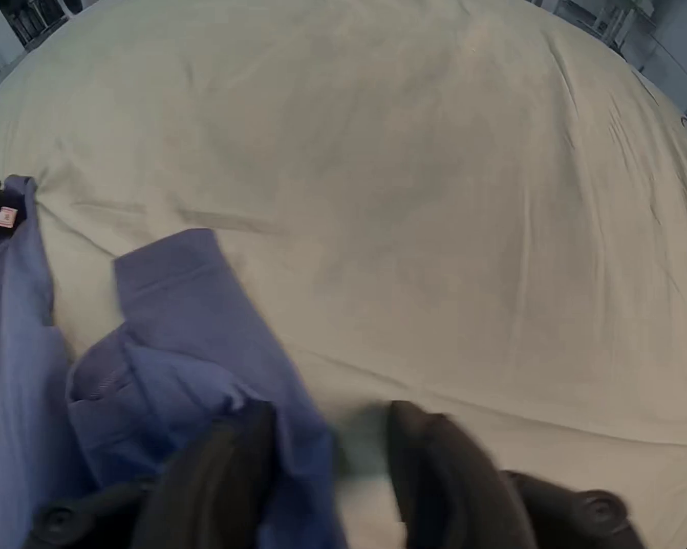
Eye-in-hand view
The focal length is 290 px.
What is the depth value of the surface at (317, 246)?
Roughly 12.4 cm from the viewpoint.
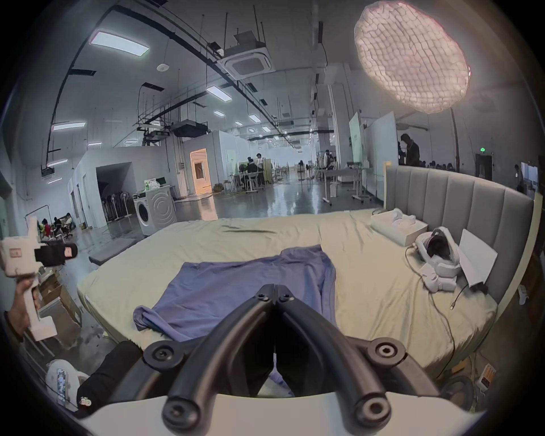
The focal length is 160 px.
What is the depth value of the surface at (213, 157)?
Roughly 691.2 cm from the viewpoint.
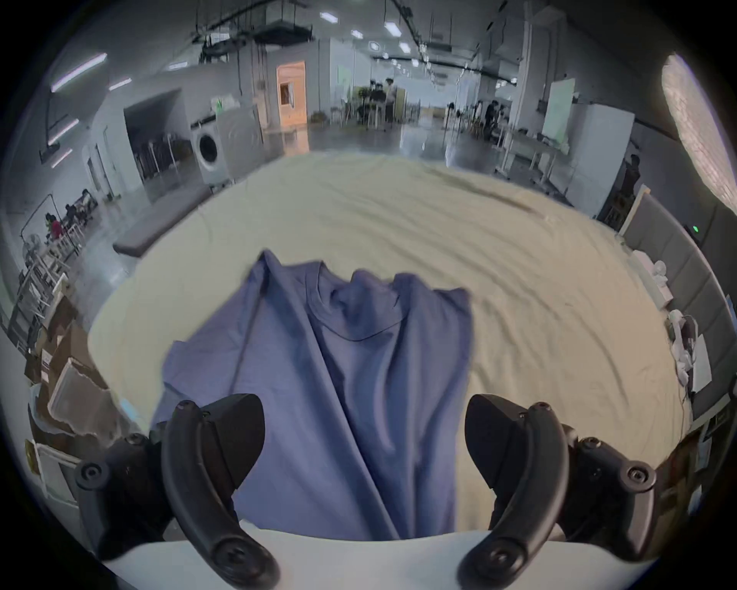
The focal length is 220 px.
What is the depth value of the surface at (264, 344)?
Roughly 24.2 cm from the viewpoint.
